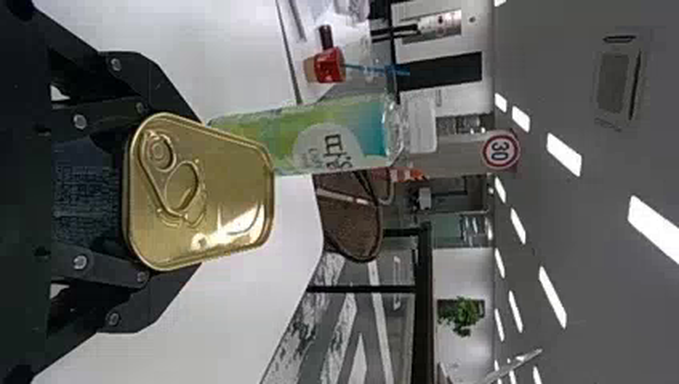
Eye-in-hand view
How far is point 85,31 from me, looking through this camera? (Unit: cm) Answer: 19.7
